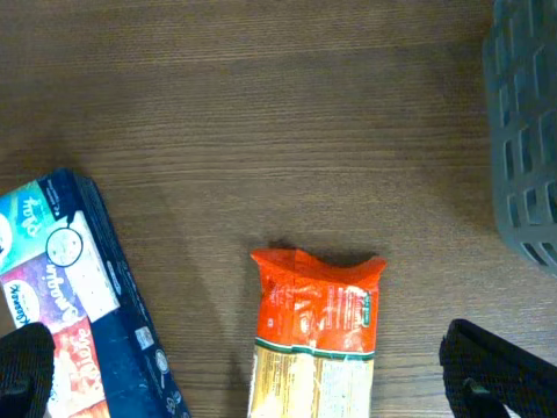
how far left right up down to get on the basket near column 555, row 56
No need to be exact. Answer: 0.14 m to the right, 0.06 m up
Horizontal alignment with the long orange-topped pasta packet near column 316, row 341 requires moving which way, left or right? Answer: right
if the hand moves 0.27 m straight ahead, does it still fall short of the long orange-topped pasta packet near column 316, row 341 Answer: no
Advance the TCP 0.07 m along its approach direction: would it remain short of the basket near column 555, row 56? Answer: yes
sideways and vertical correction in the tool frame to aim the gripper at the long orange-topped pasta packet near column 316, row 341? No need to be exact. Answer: 0.04 m to the right, 0.12 m down
